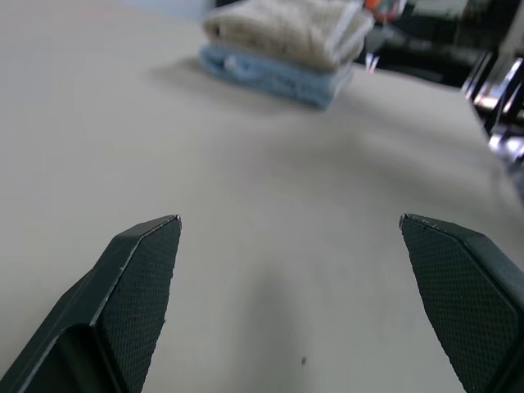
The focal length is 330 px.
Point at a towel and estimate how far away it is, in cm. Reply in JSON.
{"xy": [286, 28], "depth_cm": 31.8}
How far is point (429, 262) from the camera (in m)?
0.086
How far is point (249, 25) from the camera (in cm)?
32.6
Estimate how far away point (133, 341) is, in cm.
6.8
